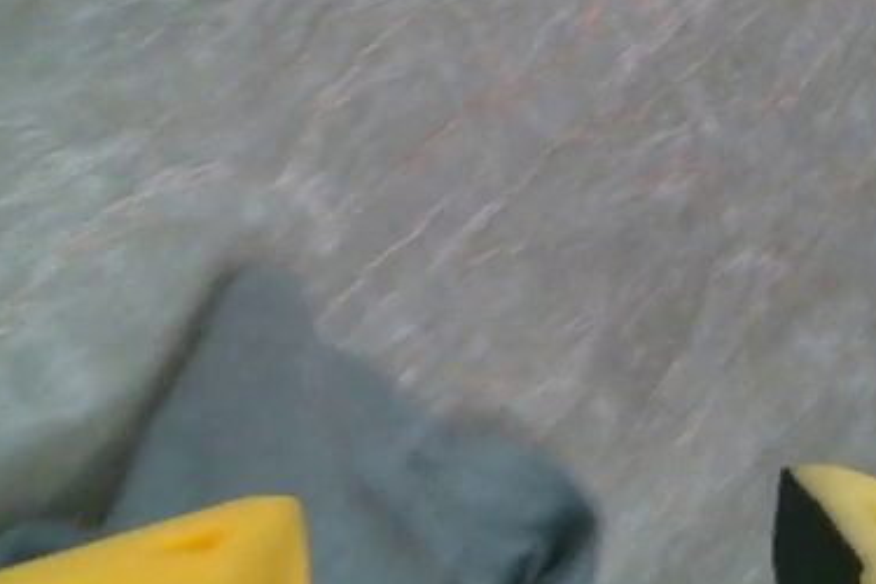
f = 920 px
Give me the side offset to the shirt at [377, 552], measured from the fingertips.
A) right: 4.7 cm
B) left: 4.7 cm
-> B) left: 4.7 cm
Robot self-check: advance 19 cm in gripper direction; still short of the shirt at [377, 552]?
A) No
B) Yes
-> A) No
